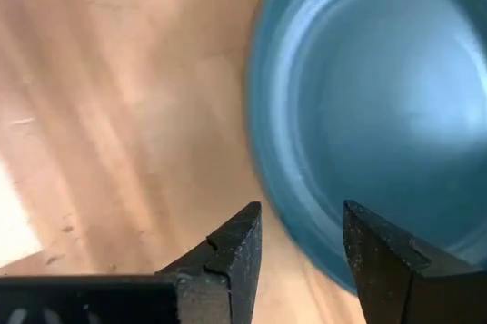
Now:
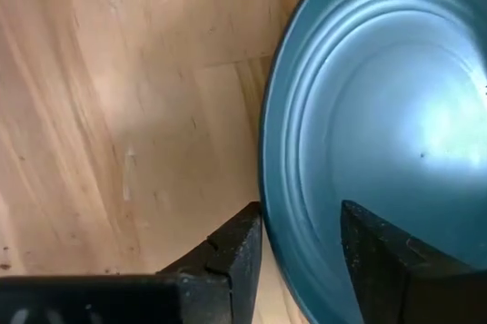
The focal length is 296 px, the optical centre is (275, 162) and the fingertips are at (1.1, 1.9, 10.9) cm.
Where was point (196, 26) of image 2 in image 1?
[190, 25]
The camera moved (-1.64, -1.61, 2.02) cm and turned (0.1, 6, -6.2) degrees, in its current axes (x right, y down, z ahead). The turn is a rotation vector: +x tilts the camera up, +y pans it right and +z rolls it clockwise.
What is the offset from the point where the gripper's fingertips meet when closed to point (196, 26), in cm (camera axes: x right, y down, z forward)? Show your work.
In image 1: (190, 25)
Lens distortion: small
Corrected for the turn = (190, 25) rotated by (-0.1, -6, 6.2) degrees = (172, 11)
Parallax in x = 172 - 196 = -24 px
Pixels from centre = 172 - 275 = -103 px
Depth = (focal length * move right - pixels from centre * move ahead) / parallax = (296 * (-1.64) - (-103) * 2.02) / (-24) = (-485.44 - (-208.06)) / (-24) = -277.38 / (-24) = 11.6 cm
Right of the camera = (x - centre x) * depth / focal length = (196 - 275) * 11.6 / 296 = -3.1 cm
Down from the camera = (y - centre y) * depth / focal length = (26 - 162) * 11.6 / 296 = -5.3 cm
Offset = (right, down, depth) - fingertips = (-3.1, -5.3, 11.6) - (1.1, 1.9, 10.9) = (-4.2, -7.2, 0.7) cm
Between the fingers? no
